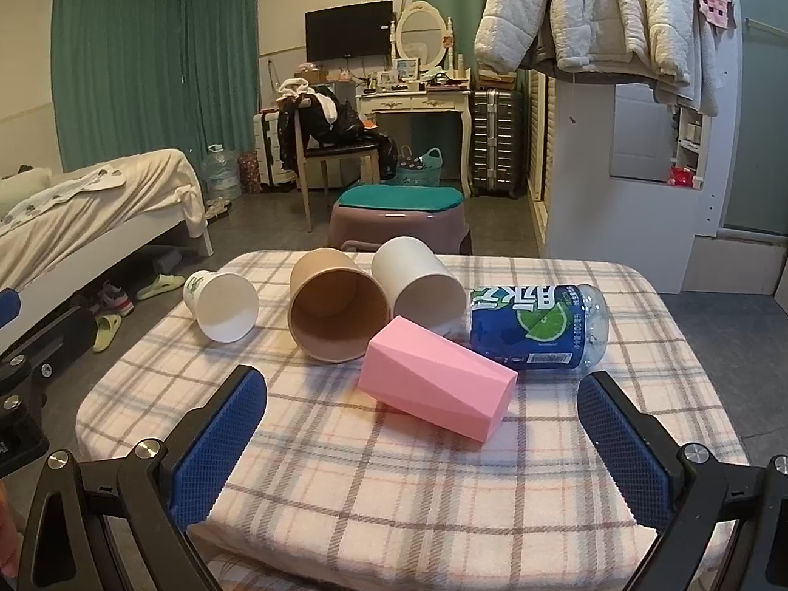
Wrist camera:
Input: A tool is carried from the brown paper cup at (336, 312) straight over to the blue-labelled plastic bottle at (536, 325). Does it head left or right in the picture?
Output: right
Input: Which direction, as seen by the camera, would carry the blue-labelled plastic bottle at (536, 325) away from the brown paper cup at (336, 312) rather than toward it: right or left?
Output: right
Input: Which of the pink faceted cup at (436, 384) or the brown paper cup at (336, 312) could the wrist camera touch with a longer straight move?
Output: the brown paper cup
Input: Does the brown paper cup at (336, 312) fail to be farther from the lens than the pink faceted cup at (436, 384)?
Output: no
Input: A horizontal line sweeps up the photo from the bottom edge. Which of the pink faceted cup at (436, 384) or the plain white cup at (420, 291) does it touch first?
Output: the pink faceted cup
